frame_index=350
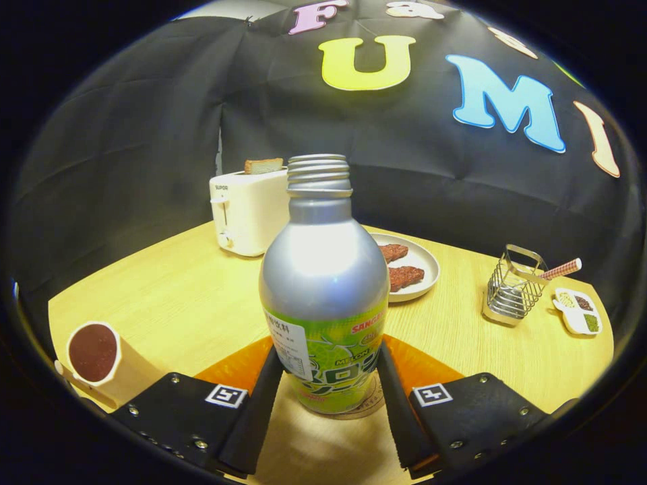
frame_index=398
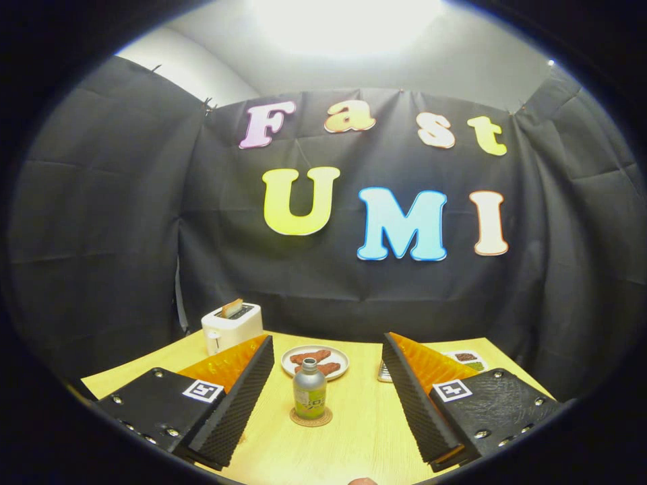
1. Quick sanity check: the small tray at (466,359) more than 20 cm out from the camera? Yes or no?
Yes.
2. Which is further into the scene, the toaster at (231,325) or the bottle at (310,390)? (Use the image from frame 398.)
The toaster.
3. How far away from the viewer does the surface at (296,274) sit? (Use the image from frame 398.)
82.1 cm.
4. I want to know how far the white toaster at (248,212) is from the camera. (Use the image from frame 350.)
37.9 cm.
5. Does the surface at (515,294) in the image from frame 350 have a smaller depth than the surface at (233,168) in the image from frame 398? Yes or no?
Yes.
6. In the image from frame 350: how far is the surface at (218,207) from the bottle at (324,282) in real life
38.1 cm.
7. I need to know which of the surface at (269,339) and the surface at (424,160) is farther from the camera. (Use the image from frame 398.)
The surface at (424,160).
